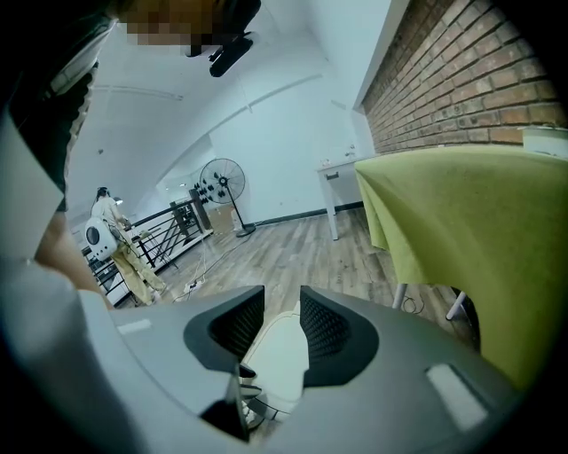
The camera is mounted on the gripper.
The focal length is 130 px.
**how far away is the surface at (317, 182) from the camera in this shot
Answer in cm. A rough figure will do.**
approximately 203 centimetres

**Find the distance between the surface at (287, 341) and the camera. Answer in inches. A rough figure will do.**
approximately 11 inches

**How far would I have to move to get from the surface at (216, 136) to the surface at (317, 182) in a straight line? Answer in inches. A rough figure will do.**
approximately 83 inches

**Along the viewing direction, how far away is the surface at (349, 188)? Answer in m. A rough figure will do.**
approximately 1.91 metres

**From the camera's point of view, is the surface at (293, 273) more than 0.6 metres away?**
yep

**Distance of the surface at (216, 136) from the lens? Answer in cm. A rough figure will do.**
approximately 218 centimetres

